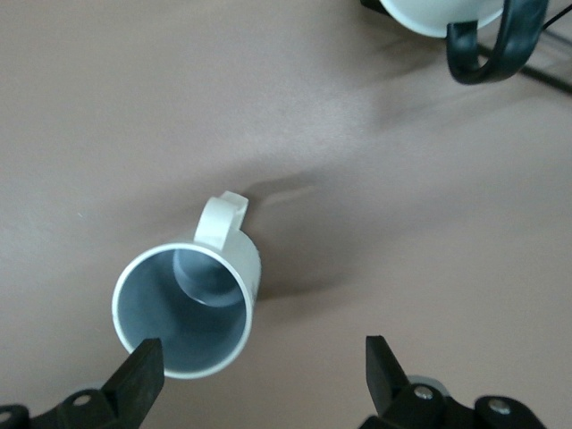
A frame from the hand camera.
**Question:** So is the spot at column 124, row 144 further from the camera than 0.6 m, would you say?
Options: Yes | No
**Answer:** No

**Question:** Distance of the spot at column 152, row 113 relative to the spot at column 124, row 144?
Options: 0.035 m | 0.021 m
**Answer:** 0.035 m

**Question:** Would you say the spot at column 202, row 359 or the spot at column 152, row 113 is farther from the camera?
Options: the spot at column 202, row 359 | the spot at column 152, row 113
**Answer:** the spot at column 152, row 113

